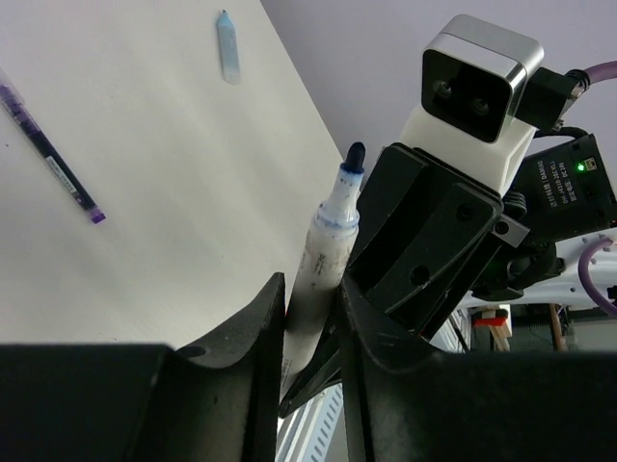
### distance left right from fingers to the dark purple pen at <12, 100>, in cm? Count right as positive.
-21.2

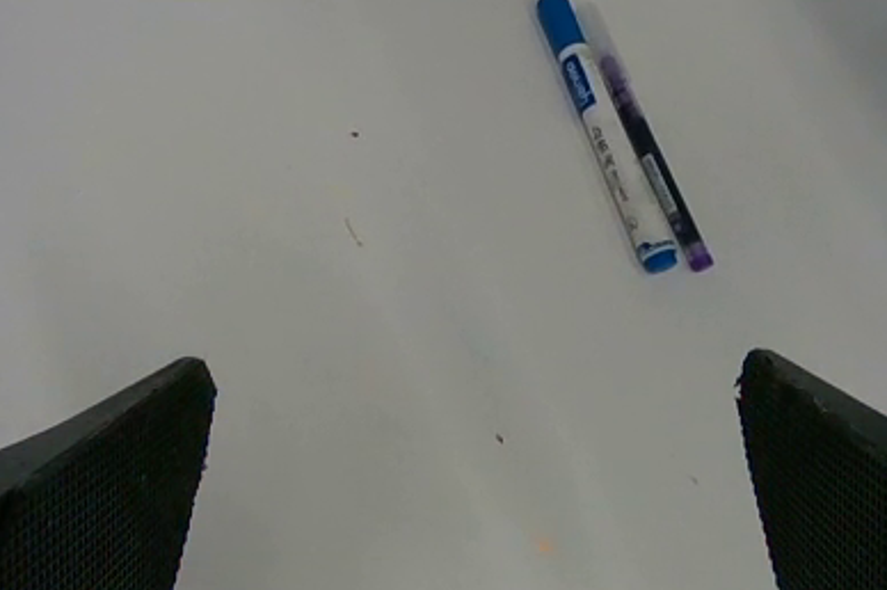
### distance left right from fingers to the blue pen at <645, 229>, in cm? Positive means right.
7.3

